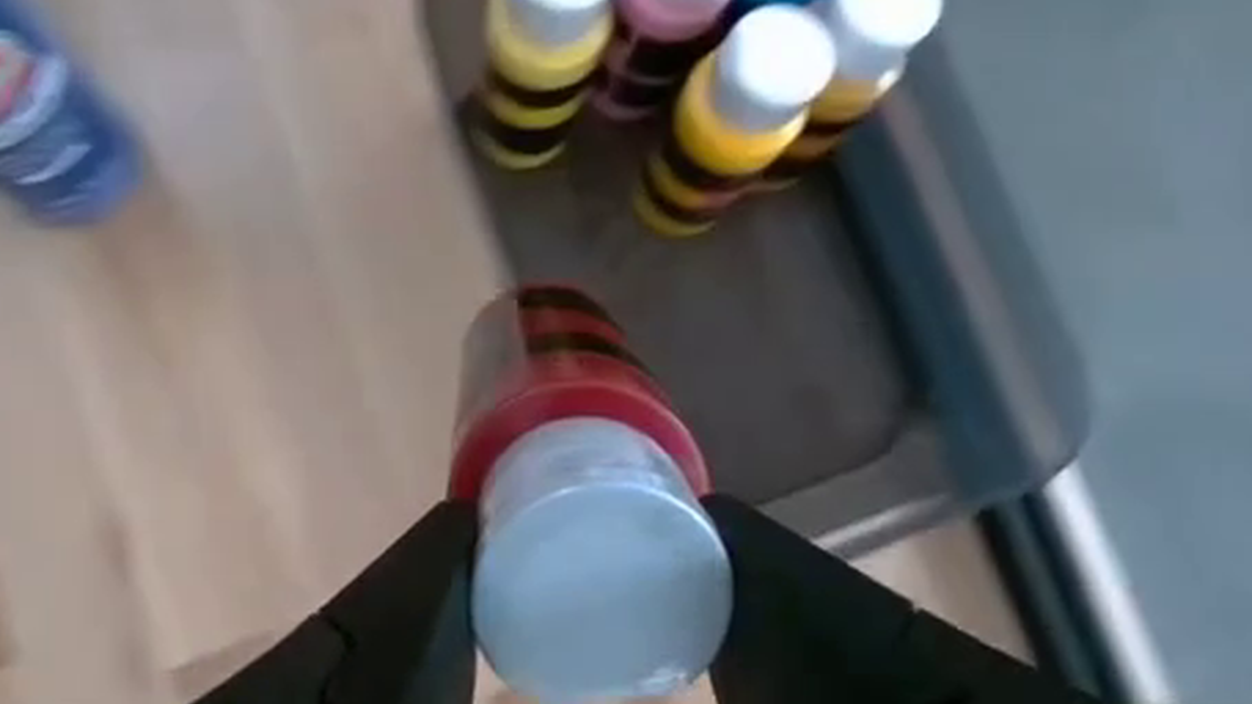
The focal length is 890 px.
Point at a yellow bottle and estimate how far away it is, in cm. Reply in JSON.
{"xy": [755, 83], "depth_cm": 22.1}
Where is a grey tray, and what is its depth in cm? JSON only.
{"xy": [840, 402], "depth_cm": 32.0}
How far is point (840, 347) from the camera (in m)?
0.323
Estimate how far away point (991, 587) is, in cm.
31.5
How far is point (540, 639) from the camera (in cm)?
9.2
